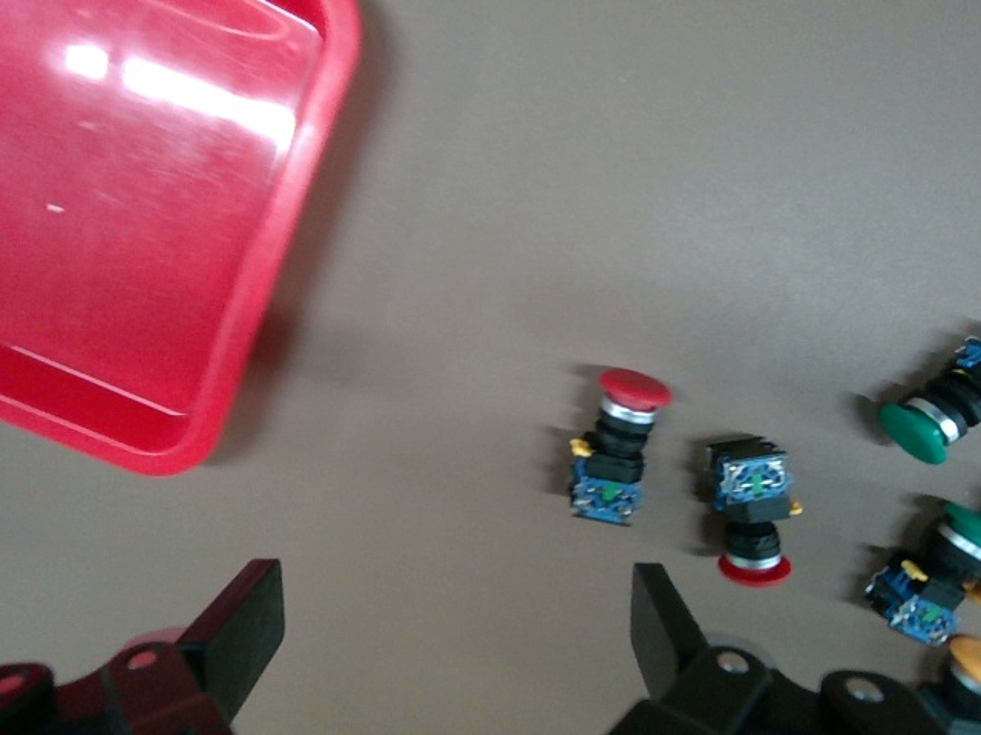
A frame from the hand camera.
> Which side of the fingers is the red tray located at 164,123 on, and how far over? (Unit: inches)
Should be 6.0 in left.
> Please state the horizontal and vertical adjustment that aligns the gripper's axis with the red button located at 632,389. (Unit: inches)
It's 3.1 in right and 1.7 in up in the gripper's frame.
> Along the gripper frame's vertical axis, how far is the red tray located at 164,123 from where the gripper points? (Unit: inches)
The gripper's vertical error to the red tray located at 164,123, expressed in its own frame, is 6.8 in up.
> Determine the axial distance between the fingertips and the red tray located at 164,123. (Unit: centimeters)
Around 13.9 cm to go.
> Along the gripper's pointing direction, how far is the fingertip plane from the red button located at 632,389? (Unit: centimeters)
Approx. 14.2 cm.
